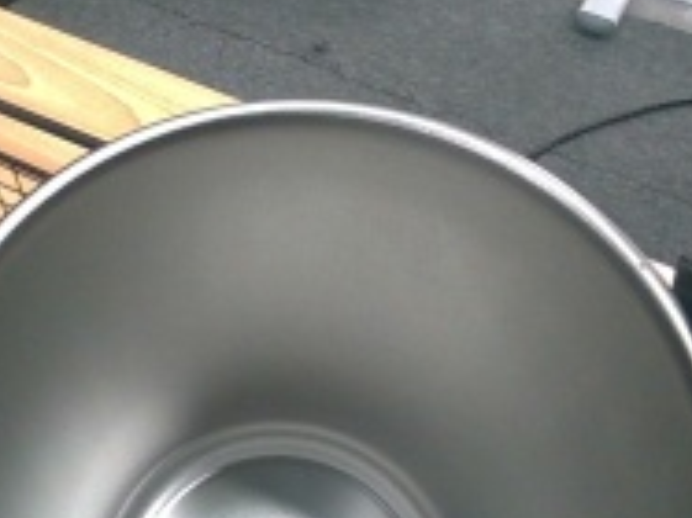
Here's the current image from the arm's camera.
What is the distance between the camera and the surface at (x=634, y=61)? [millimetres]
I'd say 1458 millimetres.
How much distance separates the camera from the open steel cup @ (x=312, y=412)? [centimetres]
11.5 centimetres, roughly.
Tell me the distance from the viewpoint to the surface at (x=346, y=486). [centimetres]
11.6 centimetres from the camera.
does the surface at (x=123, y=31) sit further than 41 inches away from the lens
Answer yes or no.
Yes
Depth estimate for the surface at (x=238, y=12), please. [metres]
I'd estimate 1.445 metres.
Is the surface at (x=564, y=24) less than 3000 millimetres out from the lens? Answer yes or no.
Yes
